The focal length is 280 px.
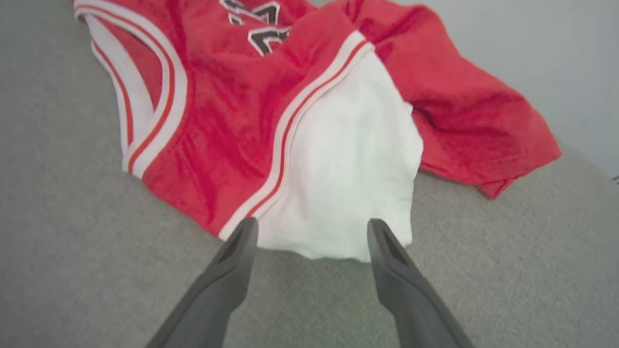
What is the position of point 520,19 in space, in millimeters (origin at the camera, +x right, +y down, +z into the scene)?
(292, -213, 376)

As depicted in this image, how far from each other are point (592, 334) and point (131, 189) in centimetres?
33.3

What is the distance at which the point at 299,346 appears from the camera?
154 millimetres

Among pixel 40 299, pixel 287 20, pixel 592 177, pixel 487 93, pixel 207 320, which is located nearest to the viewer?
pixel 207 320

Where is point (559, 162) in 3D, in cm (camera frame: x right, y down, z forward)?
(25.1, -1.1, 27.3)

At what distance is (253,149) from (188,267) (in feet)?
0.266

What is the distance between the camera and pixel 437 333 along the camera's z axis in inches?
2.45

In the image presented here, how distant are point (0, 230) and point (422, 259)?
264 millimetres

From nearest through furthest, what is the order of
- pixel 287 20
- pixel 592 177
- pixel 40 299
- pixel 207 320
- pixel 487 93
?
pixel 207 320 < pixel 40 299 < pixel 487 93 < pixel 287 20 < pixel 592 177

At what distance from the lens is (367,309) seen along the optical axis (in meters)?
0.167

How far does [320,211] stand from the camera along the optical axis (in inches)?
5.62

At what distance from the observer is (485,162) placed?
20.4cm

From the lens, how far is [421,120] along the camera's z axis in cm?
20.3

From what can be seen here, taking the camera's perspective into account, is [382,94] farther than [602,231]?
No

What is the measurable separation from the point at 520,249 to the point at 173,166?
0.253m

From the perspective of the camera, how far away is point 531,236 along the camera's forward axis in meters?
0.213

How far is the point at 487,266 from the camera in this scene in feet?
0.630

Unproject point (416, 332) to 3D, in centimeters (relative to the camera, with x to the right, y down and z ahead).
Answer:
(2.6, 3.8, 6.5)

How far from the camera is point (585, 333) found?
18.6cm

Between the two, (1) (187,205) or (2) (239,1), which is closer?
(1) (187,205)

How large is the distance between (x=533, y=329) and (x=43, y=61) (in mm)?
405

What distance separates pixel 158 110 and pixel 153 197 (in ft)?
0.192

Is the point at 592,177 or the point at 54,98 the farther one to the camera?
the point at 592,177
